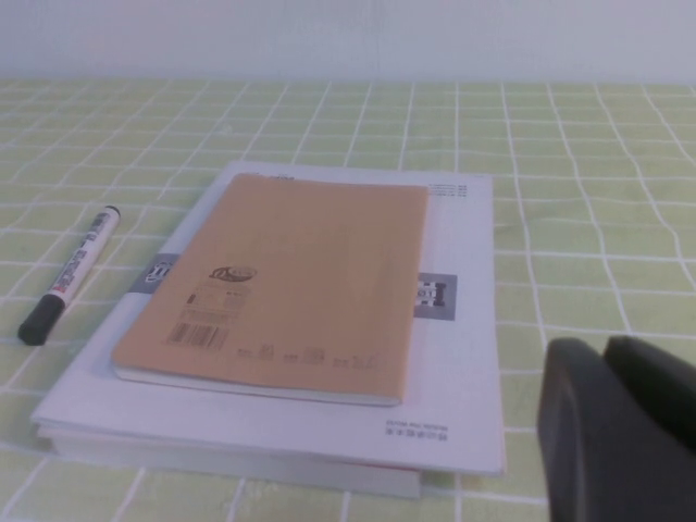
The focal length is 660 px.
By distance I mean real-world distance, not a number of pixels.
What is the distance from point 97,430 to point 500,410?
176 mm

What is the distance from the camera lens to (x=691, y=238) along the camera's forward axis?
43.4 centimetres

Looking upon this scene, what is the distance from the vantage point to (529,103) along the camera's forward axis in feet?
2.110

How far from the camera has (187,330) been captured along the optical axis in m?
0.327

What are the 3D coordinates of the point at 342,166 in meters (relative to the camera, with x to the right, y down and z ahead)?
(0.002, -0.084, 0.541)

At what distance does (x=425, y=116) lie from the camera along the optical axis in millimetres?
627

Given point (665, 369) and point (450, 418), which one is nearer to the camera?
point (665, 369)

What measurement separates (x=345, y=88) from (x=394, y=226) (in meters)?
0.339

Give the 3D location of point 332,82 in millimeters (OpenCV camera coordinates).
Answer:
(-8, -203, 717)

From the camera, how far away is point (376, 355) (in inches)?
12.10

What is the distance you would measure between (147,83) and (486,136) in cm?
38.7

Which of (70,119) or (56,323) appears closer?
(56,323)

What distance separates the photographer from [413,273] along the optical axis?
36.3cm

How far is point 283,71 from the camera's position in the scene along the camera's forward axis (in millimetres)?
721

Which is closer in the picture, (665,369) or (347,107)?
(665,369)

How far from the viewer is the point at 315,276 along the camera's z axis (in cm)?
36.2

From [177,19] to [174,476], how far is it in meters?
0.558

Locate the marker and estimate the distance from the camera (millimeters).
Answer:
[66,278], 407 millimeters
